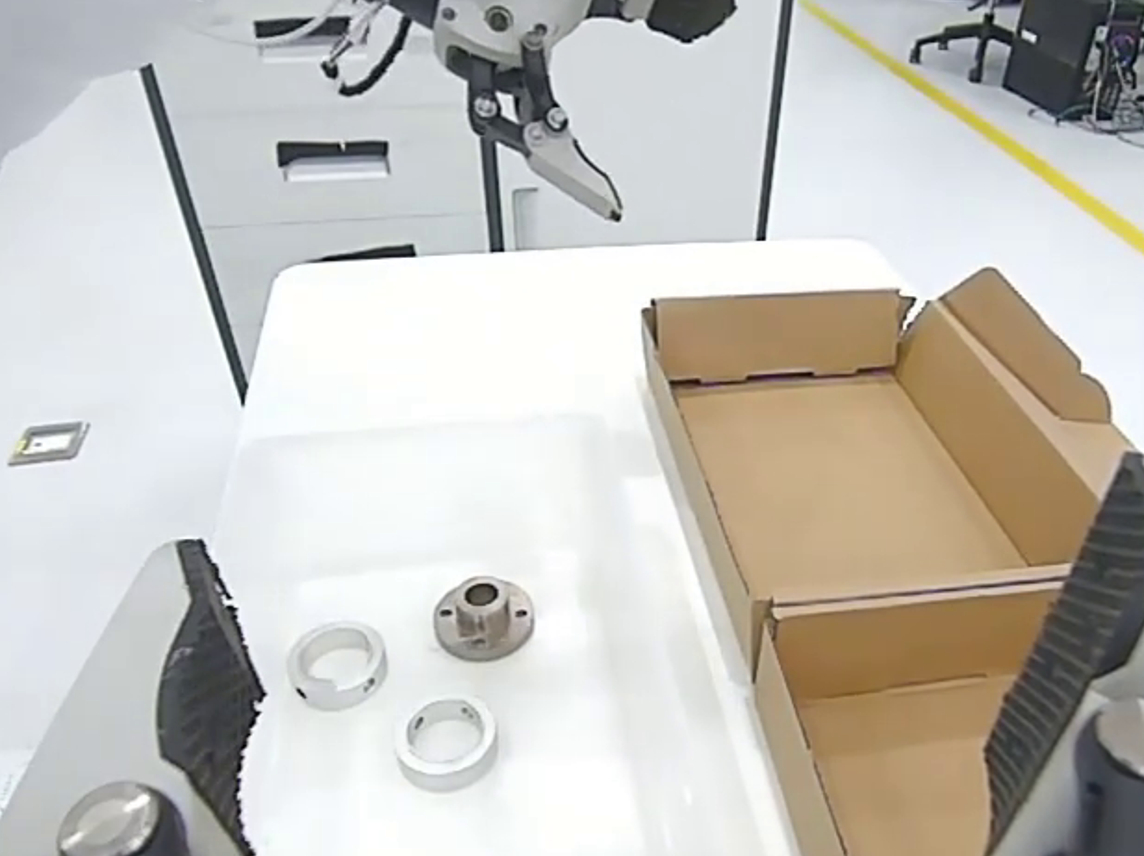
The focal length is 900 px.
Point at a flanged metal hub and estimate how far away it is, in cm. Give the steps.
Location: (481, 619)
Endpoints: (434, 619), (534, 619)
Size in pixels = 534 - 434 = 100 px
Real size ~ 5.5 cm
Depth = focal length * real size / size in pixels = 900 * 5.5 / 100 = 49.5 cm
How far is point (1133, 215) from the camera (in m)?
2.801
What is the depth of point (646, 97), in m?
1.104
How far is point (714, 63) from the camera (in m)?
1.091
